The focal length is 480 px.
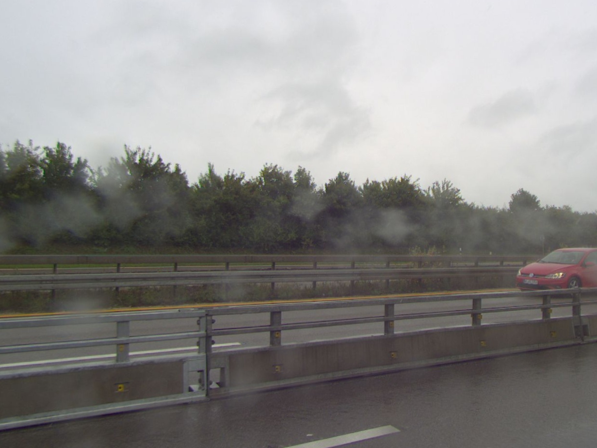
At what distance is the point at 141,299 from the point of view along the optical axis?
38.1ft

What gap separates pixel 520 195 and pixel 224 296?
52.6 meters

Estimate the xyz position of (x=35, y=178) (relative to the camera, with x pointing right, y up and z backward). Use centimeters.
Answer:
(-1784, 290, -3413)

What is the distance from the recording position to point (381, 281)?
15905mm

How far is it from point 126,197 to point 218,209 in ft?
22.7

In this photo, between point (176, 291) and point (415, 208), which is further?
point (415, 208)

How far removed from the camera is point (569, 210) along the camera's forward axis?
59057mm

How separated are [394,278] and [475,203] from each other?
4374 centimetres

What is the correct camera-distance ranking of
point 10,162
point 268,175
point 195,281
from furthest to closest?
1. point 268,175
2. point 10,162
3. point 195,281

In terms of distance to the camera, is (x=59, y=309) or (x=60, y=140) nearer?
(x=59, y=309)

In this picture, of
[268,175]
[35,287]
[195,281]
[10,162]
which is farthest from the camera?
[268,175]

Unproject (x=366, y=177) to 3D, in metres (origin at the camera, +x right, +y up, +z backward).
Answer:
(6.84, 4.41, -47.61)

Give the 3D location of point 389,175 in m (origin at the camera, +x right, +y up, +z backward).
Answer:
(9.25, 4.69, -47.85)

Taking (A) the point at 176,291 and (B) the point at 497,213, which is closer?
(A) the point at 176,291

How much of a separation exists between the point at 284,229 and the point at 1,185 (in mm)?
20476

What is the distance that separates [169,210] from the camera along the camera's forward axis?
38118mm

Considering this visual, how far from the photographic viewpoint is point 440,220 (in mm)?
49872

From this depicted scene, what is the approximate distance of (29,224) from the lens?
33468mm

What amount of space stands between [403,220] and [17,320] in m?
42.3

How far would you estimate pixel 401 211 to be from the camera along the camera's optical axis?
4803 cm

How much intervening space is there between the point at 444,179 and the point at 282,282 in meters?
41.6

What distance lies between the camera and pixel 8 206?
3416 cm

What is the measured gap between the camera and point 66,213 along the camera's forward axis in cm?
3439
